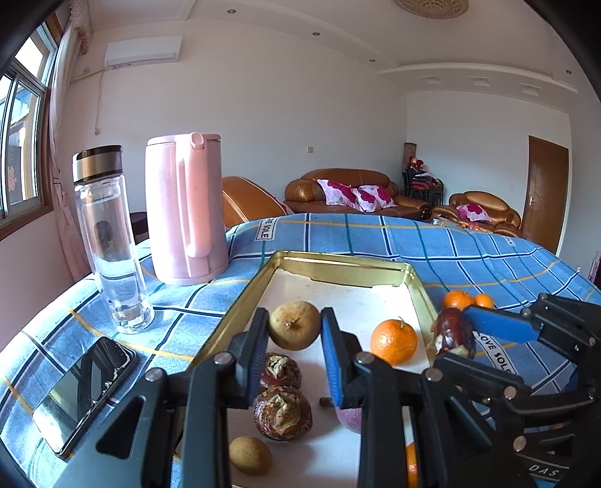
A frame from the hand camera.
Q: Suppose the lens faces south horizontally: is the mandarin at (393,343) more to the east or west of the image centre?
[1] west
[2] east
A: 1
Q: If this photo were rotated a quarter turn anticlockwise, which part would the pink kettle at (180,224) end up in, top or bottom?
[1] top
[2] bottom
A: 2
Q: To remove the pink kettle at (180,224) from the shot by discarding one half, right or left, which half goes?
[1] left
[2] right
A: 1
Q: Is a right pan the correct fix for the blue checked cloth at (447,255) being off-centre?
[1] yes
[2] no
A: 1
Q: In photo terms, if a rope tied to the blue checked cloth at (447,255) is pulled leftwards, does the blue checked cloth at (447,255) move toward the centre or away from the centre?
[1] toward the centre
[2] away from the centre
A: 1
Q: If this photo were rotated 180 degrees, would the mandarin at (393,343) end up to the right or left of the brown fruit at (295,324)?
[1] right
[2] left
A: 2
